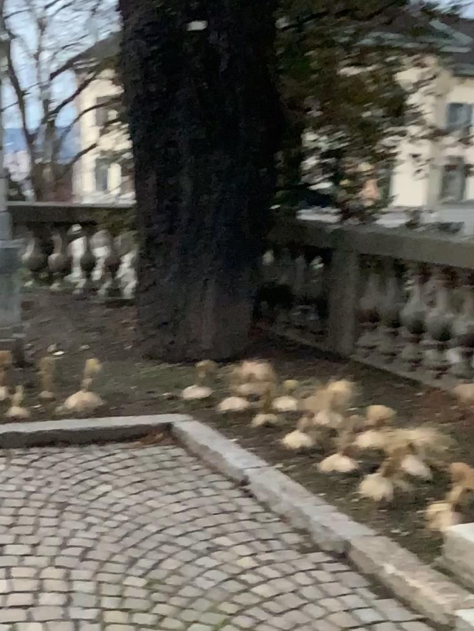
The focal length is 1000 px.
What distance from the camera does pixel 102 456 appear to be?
486 cm

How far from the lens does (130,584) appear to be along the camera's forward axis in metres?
3.45

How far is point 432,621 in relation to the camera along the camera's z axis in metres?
3.29

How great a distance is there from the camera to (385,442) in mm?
4496

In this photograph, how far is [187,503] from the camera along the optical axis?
428 cm

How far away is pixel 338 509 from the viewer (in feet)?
13.7

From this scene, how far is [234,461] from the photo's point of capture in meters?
4.71
